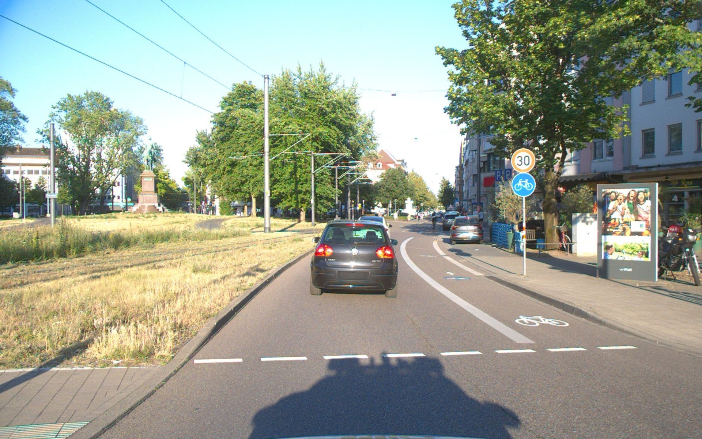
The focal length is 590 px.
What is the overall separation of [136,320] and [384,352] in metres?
3.34

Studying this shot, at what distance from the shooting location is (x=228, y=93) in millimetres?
71065

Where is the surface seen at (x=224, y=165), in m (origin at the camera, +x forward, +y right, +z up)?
(71.67, -16.05, 5.85)

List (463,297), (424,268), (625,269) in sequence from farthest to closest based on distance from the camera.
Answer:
(424,268) > (625,269) > (463,297)

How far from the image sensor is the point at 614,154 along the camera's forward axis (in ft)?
119

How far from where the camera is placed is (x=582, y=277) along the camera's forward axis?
1499 cm

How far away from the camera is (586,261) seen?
20.3m

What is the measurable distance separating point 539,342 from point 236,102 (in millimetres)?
67419

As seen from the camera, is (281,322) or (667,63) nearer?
(281,322)

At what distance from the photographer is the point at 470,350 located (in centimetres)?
722

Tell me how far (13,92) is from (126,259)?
7073cm

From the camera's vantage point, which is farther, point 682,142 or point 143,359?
point 682,142

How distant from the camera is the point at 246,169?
70.4 meters

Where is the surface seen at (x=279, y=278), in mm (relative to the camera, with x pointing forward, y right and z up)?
(14454, -1900, -1471)

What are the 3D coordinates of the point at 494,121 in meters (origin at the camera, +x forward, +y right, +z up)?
(24.59, 5.75, 3.74)

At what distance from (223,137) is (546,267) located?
189 ft

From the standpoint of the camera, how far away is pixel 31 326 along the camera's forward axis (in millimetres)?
7795

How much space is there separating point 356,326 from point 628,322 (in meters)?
4.11

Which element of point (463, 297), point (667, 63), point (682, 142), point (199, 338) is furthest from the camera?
point (682, 142)

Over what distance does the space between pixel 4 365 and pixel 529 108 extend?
1951cm

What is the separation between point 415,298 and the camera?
38.3ft

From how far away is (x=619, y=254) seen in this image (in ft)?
49.4

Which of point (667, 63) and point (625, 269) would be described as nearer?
point (667, 63)
